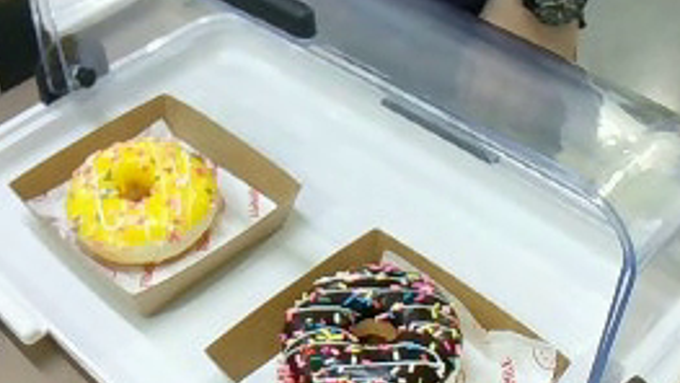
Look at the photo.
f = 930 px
The depth of the yellow donut is 56.0 cm.
The yellow donut measures 9.7 cm across.
